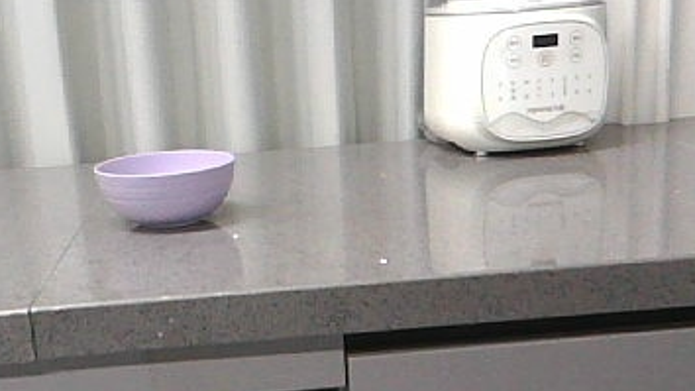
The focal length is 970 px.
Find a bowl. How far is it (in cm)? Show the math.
Location: (156, 189)
Opposite edges: (101, 188), (228, 188)
Size in the image = 228 - 101 = 127 px
Physical size ≈ 11.5 cm
Depth = focal length · physical size / size in the image = 970 · 11.5 / 127 = 87.8 cm
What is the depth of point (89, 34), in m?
1.289
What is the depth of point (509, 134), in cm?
111.6
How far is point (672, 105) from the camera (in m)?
1.331
